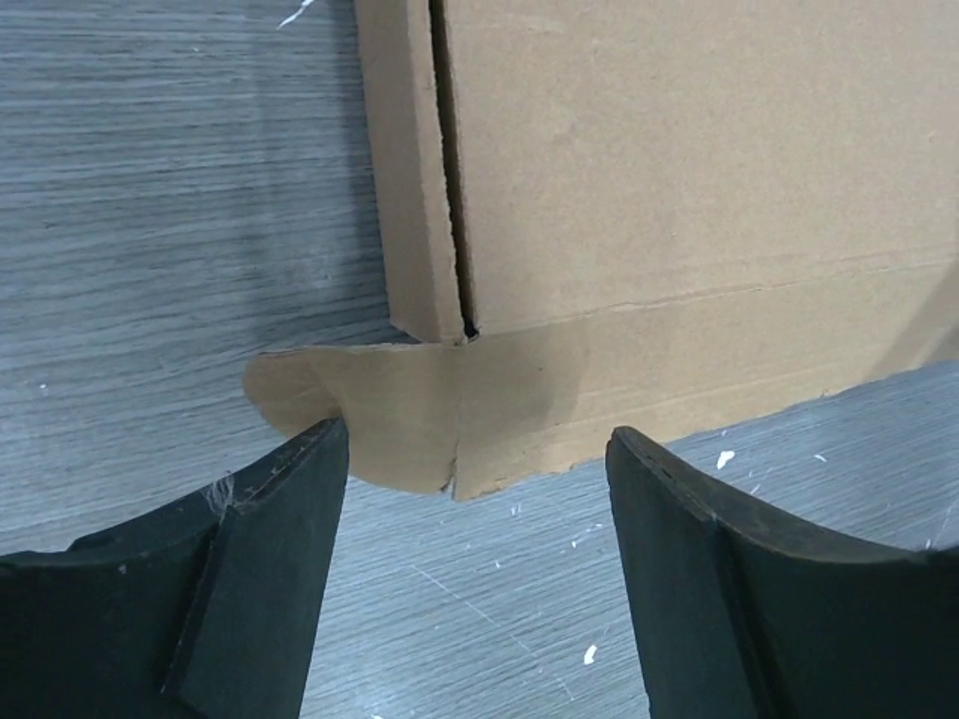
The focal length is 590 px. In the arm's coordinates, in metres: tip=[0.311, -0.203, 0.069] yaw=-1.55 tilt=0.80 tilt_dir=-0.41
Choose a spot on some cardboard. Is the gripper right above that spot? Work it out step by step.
Cardboard: at (681, 210)
Where the gripper would land: (466, 425)
Offset right in the image ≈ 0.057 m
Offset up in the image ≈ 0.056 m
Image right, in the arm's axes = (cos(yaw), sin(yaw)) = (cos(-1.55), sin(-1.55)) = (0.021, -1.000)
Image up, in the arm's axes = (-sin(yaw), cos(yaw)) = (1.000, 0.021)
Move = offset right × image right + offset up × image up = 0.057 × (0.021, -1.000) + 0.056 × (1.000, 0.021) = (0.057, -0.056) m
Target = tip + move = (0.311, -0.203) + (0.057, -0.056) = (0.368, -0.259) m
Length of the move = √(0.057² + (-0.056)²) = 0.080 m
Lined up (within 0.02 m)? 0.080 ≥ 0.02, so no
